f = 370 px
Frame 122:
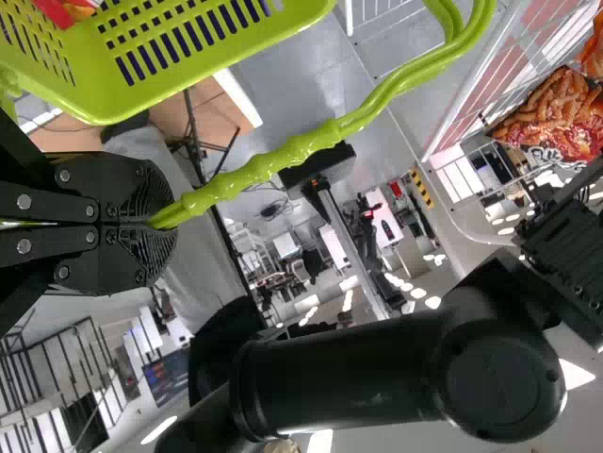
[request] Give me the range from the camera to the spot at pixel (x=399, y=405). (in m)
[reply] The depth is 0.236 metres.
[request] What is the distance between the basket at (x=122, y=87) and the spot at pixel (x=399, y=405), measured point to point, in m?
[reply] approx 0.359 metres
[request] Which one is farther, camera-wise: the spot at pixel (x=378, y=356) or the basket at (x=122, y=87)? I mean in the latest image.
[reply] The basket at (x=122, y=87), I'd say.
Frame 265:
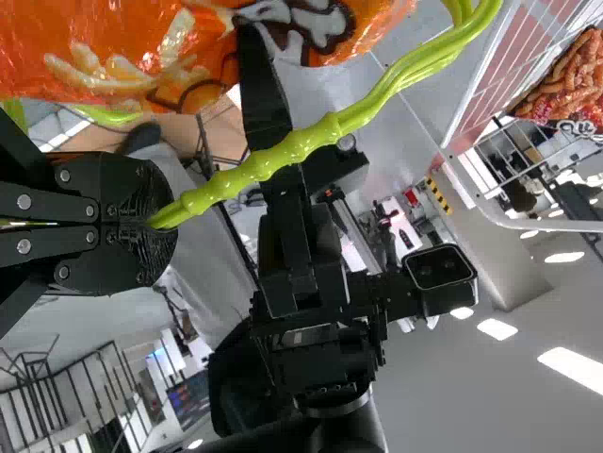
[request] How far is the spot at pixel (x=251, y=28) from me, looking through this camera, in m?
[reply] Approximately 0.175 metres.
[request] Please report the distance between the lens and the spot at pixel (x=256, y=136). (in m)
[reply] Roughly 0.177 metres.
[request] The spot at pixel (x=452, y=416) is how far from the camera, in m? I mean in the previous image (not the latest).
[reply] I'd estimate 0.219 metres.
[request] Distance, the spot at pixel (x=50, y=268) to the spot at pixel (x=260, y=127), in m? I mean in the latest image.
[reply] They're about 0.104 metres apart.
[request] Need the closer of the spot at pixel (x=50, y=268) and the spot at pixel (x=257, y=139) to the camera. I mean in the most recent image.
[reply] Closer: the spot at pixel (x=50, y=268)
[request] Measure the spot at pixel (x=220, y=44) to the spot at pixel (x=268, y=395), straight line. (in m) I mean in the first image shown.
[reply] About 0.311 metres, straight-line.
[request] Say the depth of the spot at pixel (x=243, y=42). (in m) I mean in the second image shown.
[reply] The depth is 0.177 metres.
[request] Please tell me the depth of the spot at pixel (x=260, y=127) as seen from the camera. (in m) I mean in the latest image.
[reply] Close to 0.178 metres.
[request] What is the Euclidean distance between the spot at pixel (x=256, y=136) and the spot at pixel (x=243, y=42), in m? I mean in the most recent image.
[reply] Estimated: 0.045 metres.
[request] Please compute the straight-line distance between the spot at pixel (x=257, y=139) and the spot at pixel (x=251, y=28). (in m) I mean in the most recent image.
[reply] Close to 0.053 metres.
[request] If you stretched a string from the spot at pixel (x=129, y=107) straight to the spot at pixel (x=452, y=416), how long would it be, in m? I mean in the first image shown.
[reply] About 0.367 metres apart.
